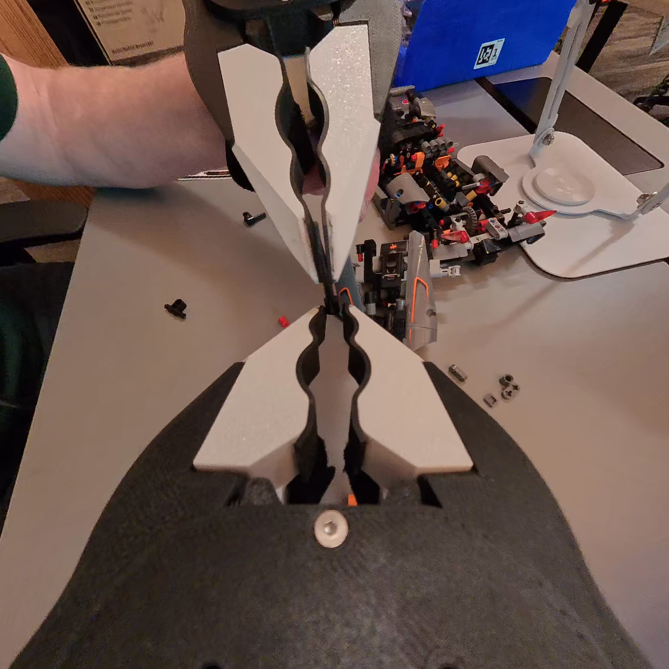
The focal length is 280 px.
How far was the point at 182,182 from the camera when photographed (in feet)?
1.180

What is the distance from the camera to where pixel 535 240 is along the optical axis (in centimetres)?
27.2

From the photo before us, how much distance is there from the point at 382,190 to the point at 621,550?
361 mm

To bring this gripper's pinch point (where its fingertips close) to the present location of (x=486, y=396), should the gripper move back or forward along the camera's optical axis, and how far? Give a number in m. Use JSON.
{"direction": "forward", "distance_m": 0.064}

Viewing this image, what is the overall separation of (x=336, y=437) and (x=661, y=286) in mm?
331

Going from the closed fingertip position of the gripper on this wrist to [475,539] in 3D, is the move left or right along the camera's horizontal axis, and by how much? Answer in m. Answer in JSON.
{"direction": "right", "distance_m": 0.024}

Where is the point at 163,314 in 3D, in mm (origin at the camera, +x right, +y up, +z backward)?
(-161, 19, -266)

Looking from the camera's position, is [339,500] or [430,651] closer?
[430,651]

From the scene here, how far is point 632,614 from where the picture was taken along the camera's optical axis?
0.158 m

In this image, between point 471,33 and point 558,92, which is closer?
point 558,92

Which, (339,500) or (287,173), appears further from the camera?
(339,500)

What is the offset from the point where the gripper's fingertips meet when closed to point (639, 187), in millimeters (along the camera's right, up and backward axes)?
(356, 157, -175)

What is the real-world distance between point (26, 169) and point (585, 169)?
0.624m

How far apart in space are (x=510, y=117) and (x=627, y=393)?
407 mm

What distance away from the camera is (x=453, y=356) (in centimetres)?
23.7

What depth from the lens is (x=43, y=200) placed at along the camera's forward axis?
0.446 meters

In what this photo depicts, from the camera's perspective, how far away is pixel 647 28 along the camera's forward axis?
7.218 feet

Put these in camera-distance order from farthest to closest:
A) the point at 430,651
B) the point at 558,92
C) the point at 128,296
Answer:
the point at 558,92
the point at 128,296
the point at 430,651

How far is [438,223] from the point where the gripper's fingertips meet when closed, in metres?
0.207

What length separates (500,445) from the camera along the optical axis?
6.8cm

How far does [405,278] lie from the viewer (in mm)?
233

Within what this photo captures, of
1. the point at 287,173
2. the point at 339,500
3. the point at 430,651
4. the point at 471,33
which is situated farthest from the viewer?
the point at 471,33

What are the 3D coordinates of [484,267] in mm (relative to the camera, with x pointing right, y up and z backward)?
(150, 67, -280)

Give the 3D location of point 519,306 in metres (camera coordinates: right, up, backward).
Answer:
(0.170, 0.026, -0.257)

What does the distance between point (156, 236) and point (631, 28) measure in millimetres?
3934

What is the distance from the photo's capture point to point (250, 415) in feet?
0.246

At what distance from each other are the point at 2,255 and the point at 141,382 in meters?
0.426
